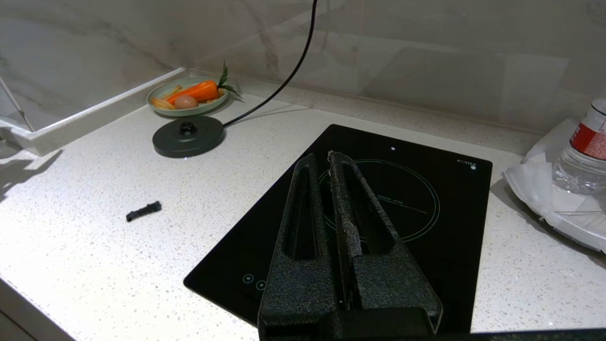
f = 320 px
Guess how far the spot at pixel x=350, y=133 is from the lens. Answer in centimeters. Number only.

61.6

quick check: the spot at pixel x=28, y=247 or the spot at pixel x=198, y=18 closer to cam?

spot at pixel x=28, y=247

Are the camera and the spot at pixel x=93, y=28 separated by more than 30 cm?

yes

